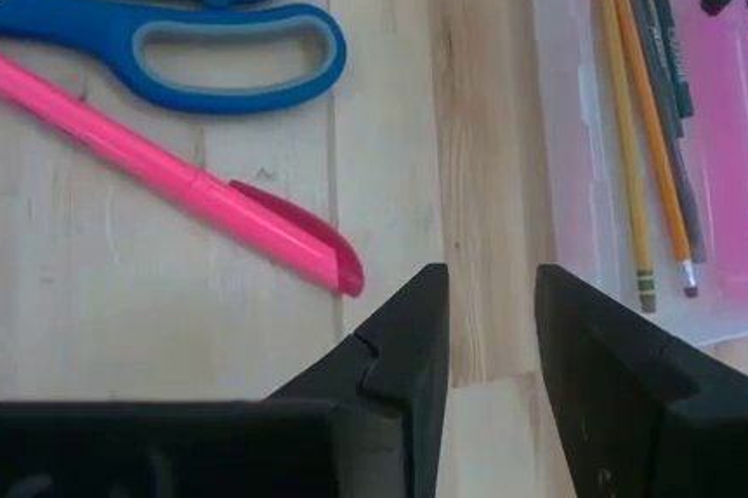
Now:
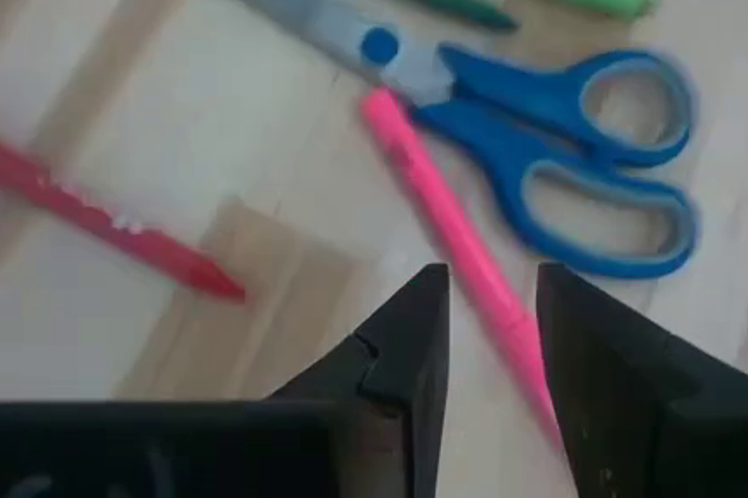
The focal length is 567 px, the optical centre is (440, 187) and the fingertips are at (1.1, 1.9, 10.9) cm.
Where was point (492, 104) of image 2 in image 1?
out of view
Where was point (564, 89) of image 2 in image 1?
out of view
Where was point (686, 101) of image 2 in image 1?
out of view
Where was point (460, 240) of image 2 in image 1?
[93, 132]
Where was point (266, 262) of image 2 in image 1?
out of view
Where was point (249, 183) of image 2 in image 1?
out of view
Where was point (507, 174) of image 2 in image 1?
[115, 51]
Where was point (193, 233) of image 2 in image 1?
out of view
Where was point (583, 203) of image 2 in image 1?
[220, 52]
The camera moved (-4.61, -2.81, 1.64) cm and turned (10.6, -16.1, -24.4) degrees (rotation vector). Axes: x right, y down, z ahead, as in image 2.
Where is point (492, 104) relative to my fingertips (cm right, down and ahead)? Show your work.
Match in image 1: out of view, so can't triangulate
Depth by eye ≈ 16.5 cm
Right of the camera = (x − centre x) × depth / focal length = (492 − 440) × 16.5 / 567 = 1.5 cm
Down from the camera = (y − centre y) × depth / focal length = (104 − 187) × 16.5 / 567 = -2.4 cm
From the fingertips = (right, down, depth) − fingertips = (1.5, -2.4, 16.5) − (1.1, 1.9, 10.9) = (0.4, -4.3, 5.6) cm
Between the fingers? no
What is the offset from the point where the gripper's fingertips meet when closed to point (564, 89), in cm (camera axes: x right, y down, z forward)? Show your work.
Match in image 1: out of view, so can't triangulate
Depth by eye ≈ 17.2 cm
Right of the camera = (x − centre x) × depth / focal length = (564 − 440) × 17.2 / 567 = 3.8 cm
Down from the camera = (y − centre y) × depth / focal length = (89 − 187) × 17.2 / 567 = -3.0 cm
From the fingertips = (right, down, depth) − fingertips = (3.8, -3.0, 17.2) − (1.1, 1.9, 10.9) = (2.7, -4.9, 6.3) cm
Between the fingers? no
